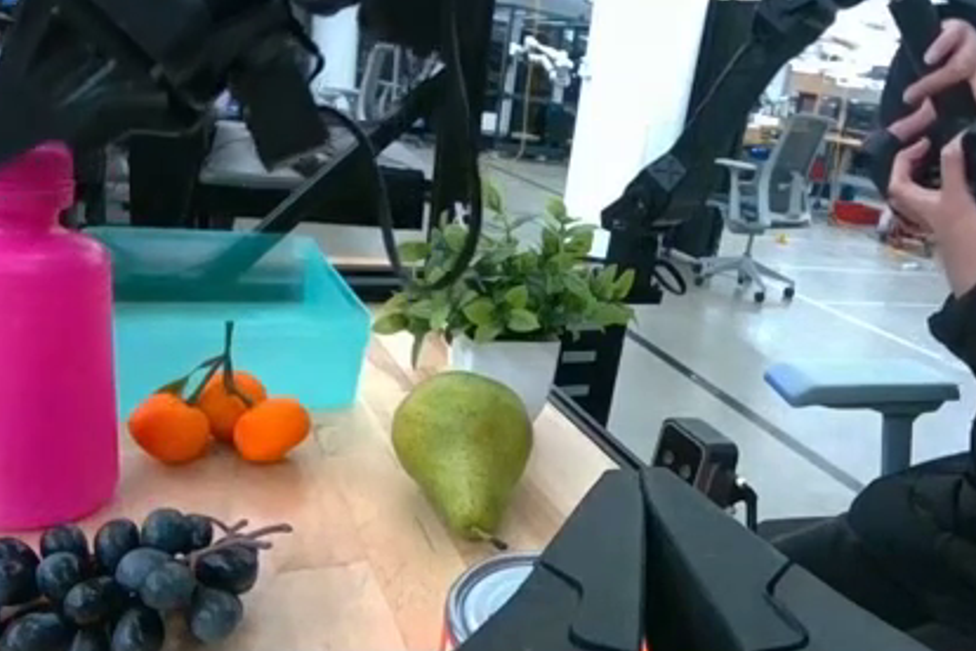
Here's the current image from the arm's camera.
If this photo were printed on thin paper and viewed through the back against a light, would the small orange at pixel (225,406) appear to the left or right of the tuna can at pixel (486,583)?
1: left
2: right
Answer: 2
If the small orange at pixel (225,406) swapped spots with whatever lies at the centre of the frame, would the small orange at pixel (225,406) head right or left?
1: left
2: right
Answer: 2
